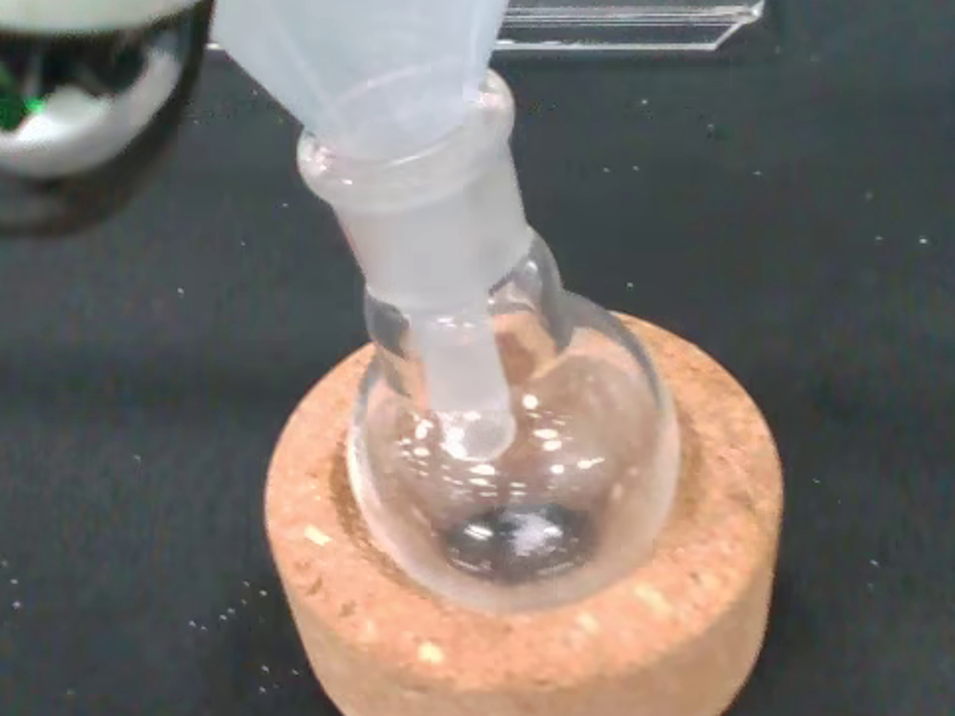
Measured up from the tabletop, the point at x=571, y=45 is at 0.0 inches.
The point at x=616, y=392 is 1.9 inches above the tabletop.
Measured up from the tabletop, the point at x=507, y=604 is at 1.2 inches.
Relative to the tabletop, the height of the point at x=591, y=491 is 1.6 inches.
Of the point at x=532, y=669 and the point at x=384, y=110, the point at x=532, y=669 is lower.
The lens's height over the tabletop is 6.7 inches.
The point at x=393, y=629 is 1.2 inches above the tabletop.
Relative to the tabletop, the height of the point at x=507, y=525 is 1.5 inches.
